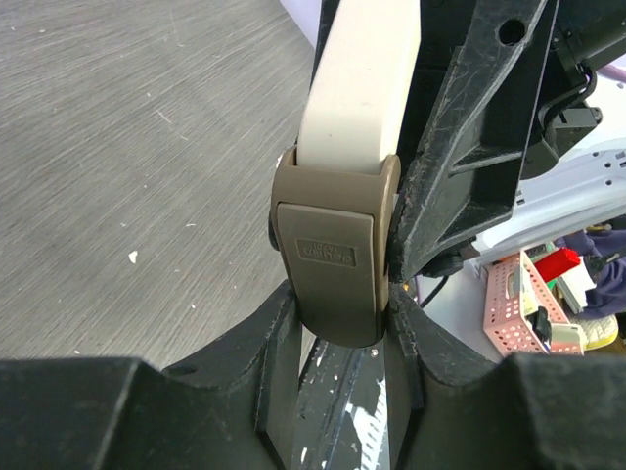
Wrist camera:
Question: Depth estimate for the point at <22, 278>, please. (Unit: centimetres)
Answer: 28.7 cm

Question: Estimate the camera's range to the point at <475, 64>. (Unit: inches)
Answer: 4.6 in

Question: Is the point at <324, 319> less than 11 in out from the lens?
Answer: yes

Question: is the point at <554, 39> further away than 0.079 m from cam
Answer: yes

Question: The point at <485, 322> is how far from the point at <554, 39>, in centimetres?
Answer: 66.5 cm

